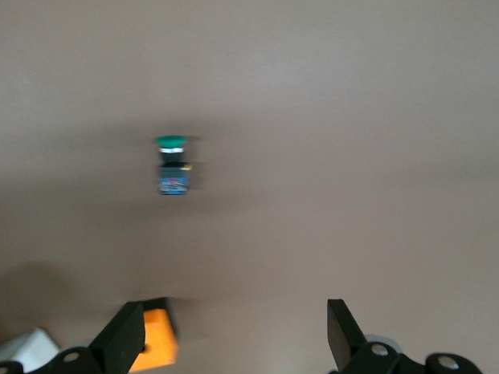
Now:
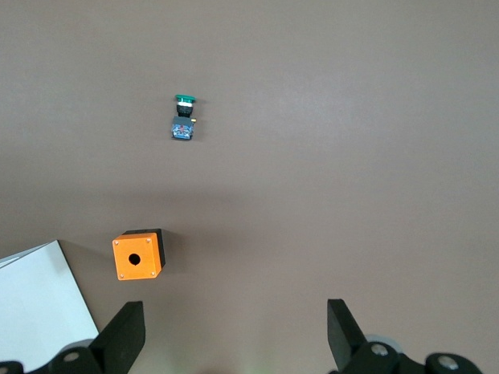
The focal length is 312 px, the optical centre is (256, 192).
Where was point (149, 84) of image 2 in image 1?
[117, 126]
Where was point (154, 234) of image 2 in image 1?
[161, 312]
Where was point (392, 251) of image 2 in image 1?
[441, 280]
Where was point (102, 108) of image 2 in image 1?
[61, 166]
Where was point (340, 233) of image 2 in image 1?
[380, 270]
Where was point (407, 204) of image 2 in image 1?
[458, 226]
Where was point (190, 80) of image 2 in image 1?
[173, 114]
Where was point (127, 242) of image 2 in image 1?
hidden
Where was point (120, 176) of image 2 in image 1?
[104, 245]
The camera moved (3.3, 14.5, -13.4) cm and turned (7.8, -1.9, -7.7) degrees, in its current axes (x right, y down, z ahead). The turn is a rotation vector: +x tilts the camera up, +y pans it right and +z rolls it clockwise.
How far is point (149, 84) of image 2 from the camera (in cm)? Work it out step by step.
Same point in image 1: (117, 126)
Lens distortion: small
Corrected for the turn = (117, 126) rotated by (-7.8, 1.9, 7.7) degrees = (139, 153)
Shift in y = 153 - 84 = 69 px
Pixels from centre = 153 - 192 = -39 px
Depth = (focal length × move down - pixels from centre × move ahead) / shift = (312 × 14.5 - (-39) × (-13.4)) / 69 = (4524 - 522.6) / 69 = 4001.4 / 69 = 58.0 cm
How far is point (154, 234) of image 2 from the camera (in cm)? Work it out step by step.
Same point in image 1: (161, 312)
Lens distortion: small
Corrected for the turn = (161, 312) rotated by (-7.8, 1.9, 7.7) degrees = (148, 348)
Shift in y = 348 - 234 = 114 px
Pixels from centre = 348 - 192 = 156 px
Depth = (focal length × move down - pixels from centre × move ahead) / shift = (312 × 14.5 - 156 × (-13.4)) / 114 = (4524 - (-2090.4)) / 114 = 6614.4 / 114 = 58.0 cm
